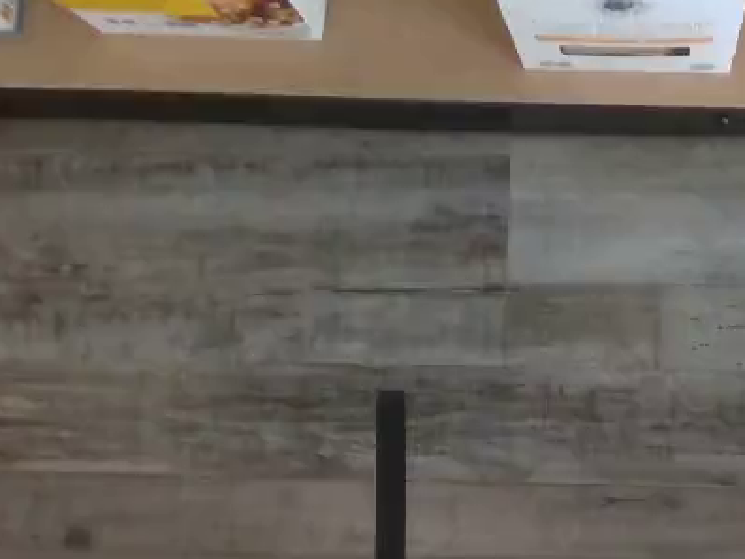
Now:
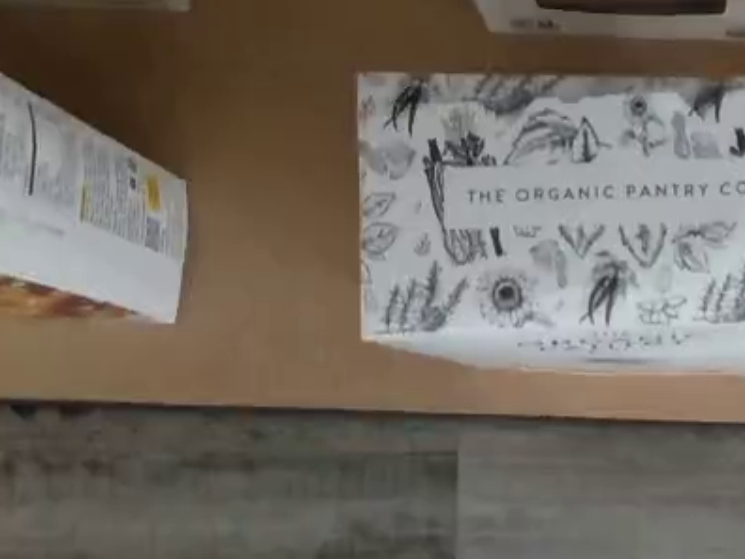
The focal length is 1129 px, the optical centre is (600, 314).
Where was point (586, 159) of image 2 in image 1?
out of view
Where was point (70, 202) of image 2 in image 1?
out of view
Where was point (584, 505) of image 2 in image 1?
[599, 192]
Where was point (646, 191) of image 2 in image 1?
out of view
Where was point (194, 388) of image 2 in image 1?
[334, 84]
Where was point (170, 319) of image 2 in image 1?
[319, 36]
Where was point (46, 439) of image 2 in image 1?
[216, 148]
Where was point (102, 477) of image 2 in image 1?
[257, 174]
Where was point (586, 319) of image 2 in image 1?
out of view
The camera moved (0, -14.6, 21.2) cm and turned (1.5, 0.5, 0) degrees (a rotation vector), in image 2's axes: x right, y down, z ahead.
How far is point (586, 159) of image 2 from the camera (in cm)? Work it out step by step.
Match in image 1: out of view, so can't triangulate
Depth by eye ≈ 26.3 cm
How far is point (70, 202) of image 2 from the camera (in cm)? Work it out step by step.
Match in image 1: out of view, so can't triangulate
Depth by eye ≈ 36.1 cm
